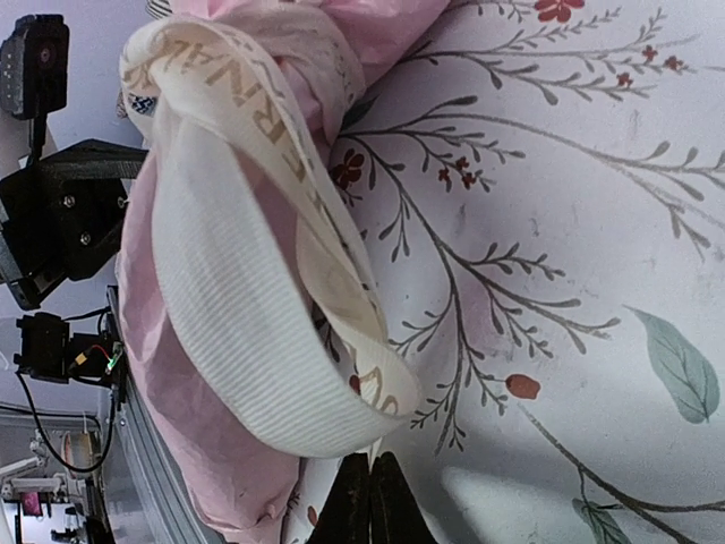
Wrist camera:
How far does the surface at column 64, row 485 lie from the point of view of this shot? In centimetres, please. Approx. 88.3 cm
Now find how far the surface at column 501, row 473 is from the surface at column 64, row 485. In centimetres, please. Approx. 148.5 cm
How far away does the surface at column 432, row 107 sit from the point where this was shot? In centimetres, please. Approx. 10.9 cm
I'd like the distance from the camera to the surface at column 501, row 473. In centimetres, please. Approx. 7.8 cm
Distance of the surface at column 606, row 280 from the lens? In centimetres, please. Approx. 6.8 cm
Work out how far the surface at column 640, row 44 is from the surface at column 606, row 280. In centimetres, please. Approx. 5.7 cm
